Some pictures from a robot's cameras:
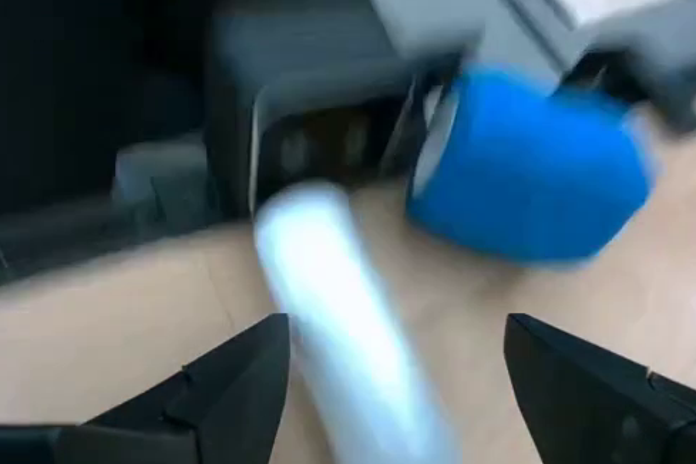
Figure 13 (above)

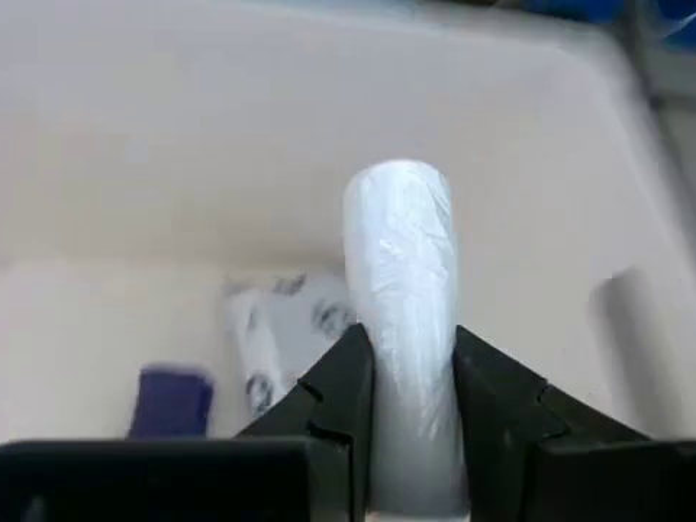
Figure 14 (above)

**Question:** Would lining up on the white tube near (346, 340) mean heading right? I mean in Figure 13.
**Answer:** no

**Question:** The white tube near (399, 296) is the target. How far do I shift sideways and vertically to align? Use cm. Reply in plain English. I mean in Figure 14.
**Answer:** 0.3cm to the left and 1.6cm up.

